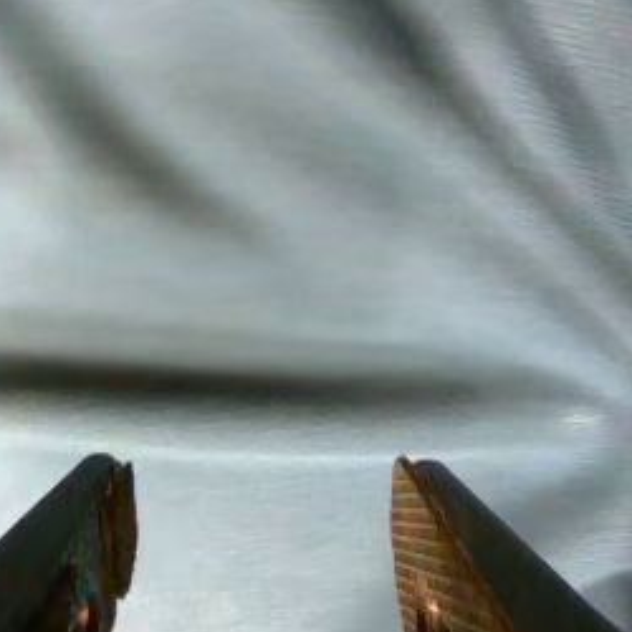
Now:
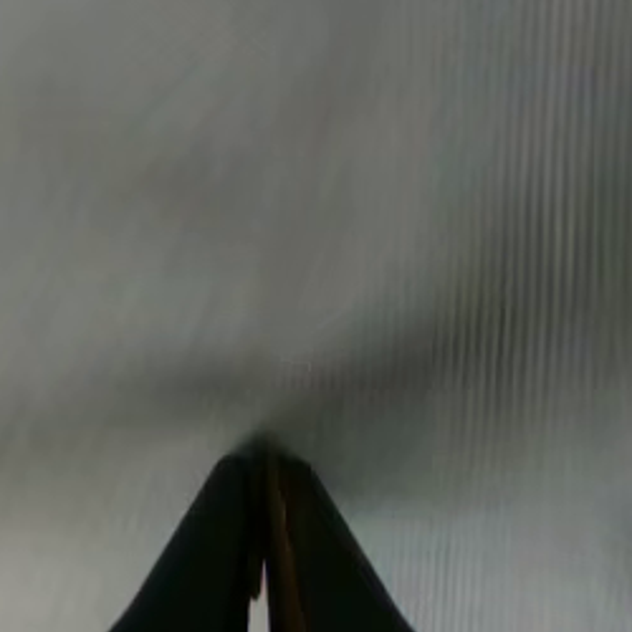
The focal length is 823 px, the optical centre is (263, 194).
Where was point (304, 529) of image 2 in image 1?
on the gripper
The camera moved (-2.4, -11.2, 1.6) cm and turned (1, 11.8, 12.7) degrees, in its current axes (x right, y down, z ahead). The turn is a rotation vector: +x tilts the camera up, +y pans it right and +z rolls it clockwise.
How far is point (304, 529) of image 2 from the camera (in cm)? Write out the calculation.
Match in image 1: it moves with the camera, so can't triangulate
Depth ~ 7.1 cm
